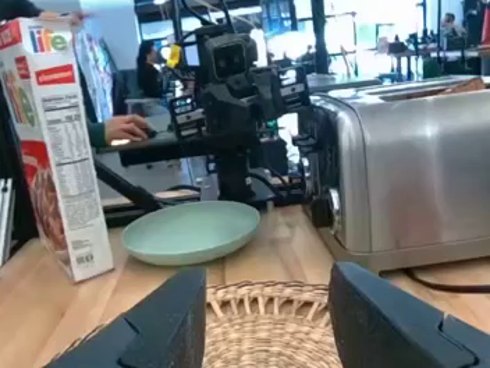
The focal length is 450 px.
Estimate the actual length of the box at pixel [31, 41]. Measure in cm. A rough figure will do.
31 cm
